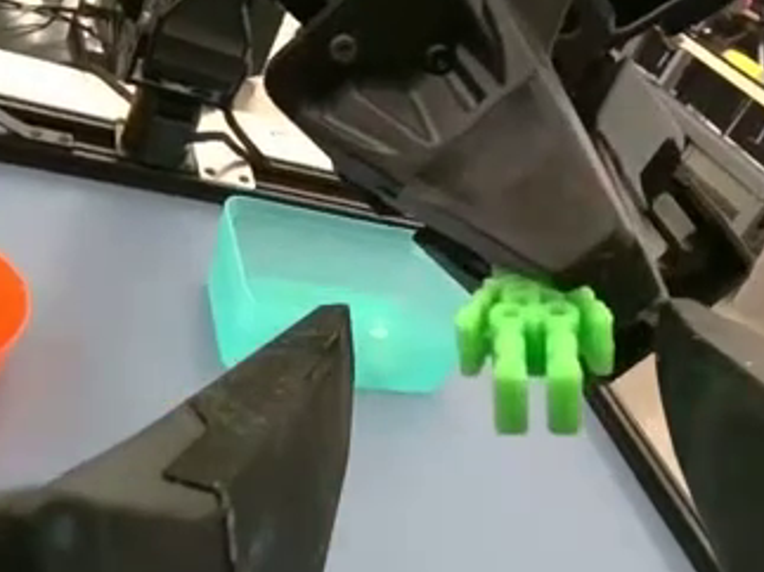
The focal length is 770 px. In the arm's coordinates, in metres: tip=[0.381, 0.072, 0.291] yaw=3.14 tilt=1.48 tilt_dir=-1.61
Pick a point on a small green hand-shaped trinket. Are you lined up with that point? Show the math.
Small green hand-shaped trinket: pixel (533, 332)
Spot straight below the gripper: (497, 348)
Offset right in the image ≈ 0.005 m
Offset up in the image ≈ 0.003 m
Image right, in the arm's axes = (cos(yaw), sin(yaw)) = (cos(3.14), sin(3.14)) = (-1.000, 0.002)
Image up, in the arm's axes = (-sin(yaw), cos(yaw)) = (-0.002, -1.000)
Move = offset right × image right + offset up × image up = 0.005 × (-1.000, 0.002) + 0.003 × (-0.002, -1.000) = (-0.005, -0.003) m
Goal = tip + move = (0.381, 0.072) + (-0.005, -0.003) = (0.376, 0.069) m
Distance to move = √((-0.005)² + (-0.003)²) = 0.006 m
Lined up (within 0.02 m)? 0.006 < 0.02, so yes
